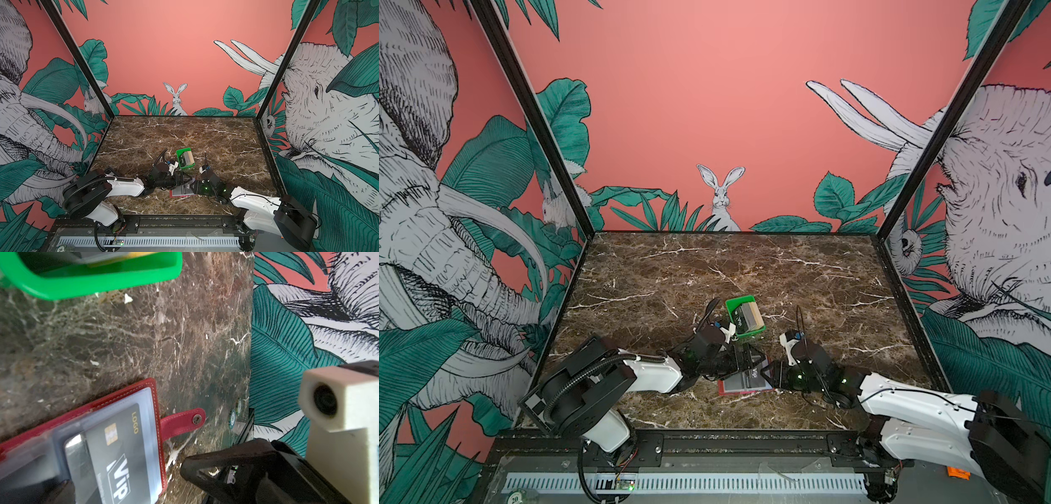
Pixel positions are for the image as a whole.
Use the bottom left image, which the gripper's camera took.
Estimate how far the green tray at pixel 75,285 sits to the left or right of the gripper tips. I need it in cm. left 2.7 centimetres
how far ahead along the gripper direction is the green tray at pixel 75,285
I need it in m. around 0.005 metres
